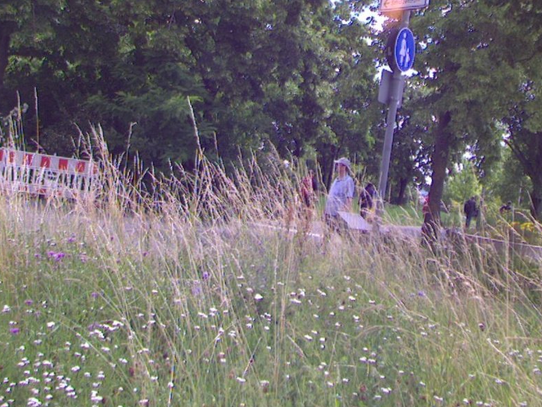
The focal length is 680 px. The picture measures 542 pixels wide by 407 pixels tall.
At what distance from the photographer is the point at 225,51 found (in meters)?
18.2

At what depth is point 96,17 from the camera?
17.0 m

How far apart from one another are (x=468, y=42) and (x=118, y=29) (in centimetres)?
981

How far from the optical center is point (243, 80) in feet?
60.1

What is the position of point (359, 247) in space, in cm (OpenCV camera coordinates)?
(77, 36, 590)

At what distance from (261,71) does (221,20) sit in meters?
2.51

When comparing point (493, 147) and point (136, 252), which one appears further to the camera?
point (493, 147)

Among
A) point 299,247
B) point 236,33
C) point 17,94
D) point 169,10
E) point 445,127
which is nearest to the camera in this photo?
point 299,247

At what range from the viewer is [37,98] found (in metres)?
20.8

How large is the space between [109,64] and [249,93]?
367cm

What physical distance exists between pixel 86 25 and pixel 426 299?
13413 millimetres

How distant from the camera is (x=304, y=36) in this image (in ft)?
61.5

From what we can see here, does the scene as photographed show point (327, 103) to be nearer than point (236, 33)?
Yes

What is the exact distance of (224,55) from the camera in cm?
1803

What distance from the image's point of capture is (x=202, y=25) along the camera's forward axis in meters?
17.7

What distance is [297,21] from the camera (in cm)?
1932

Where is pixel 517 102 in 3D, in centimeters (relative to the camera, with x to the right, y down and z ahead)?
(476, -187, 1296)

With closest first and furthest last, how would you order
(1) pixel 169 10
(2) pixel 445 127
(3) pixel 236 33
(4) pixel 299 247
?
(4) pixel 299 247 → (2) pixel 445 127 → (1) pixel 169 10 → (3) pixel 236 33

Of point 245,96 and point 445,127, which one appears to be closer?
point 445,127

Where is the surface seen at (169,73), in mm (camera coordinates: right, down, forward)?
(-2491, -3098, 16797)

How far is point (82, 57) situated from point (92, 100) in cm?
222

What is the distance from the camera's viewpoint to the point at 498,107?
13.0m

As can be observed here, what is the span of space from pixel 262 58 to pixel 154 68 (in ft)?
9.82
